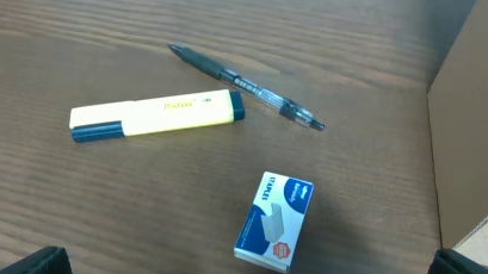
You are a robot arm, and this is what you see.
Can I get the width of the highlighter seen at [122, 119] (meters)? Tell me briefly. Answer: To grasp the highlighter seen at [122, 119], the gripper must open about 0.023 meters.
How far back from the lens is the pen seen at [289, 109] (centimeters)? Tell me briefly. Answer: The pen seen at [289, 109] lies at roughly 27.9 centimeters from the camera.
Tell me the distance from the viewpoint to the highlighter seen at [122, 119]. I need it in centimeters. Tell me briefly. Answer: The distance between the lens and the highlighter seen at [122, 119] is 25.8 centimeters.
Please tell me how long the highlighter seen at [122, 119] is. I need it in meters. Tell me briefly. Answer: The longest side of the highlighter seen at [122, 119] is approximately 0.116 meters.
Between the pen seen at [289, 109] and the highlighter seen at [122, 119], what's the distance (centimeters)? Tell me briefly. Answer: Between the pen seen at [289, 109] and the highlighter seen at [122, 119], the distance is 11.5 centimeters.
